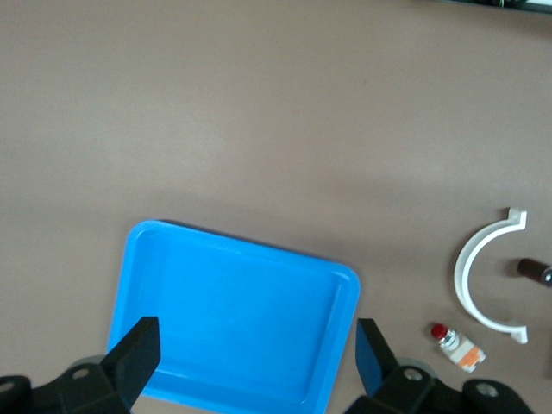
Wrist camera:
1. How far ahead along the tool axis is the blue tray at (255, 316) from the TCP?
around 33.0 cm
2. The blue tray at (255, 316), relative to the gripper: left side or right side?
left
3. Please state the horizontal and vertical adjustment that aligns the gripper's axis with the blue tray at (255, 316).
left 2.5 cm, down 12.8 cm
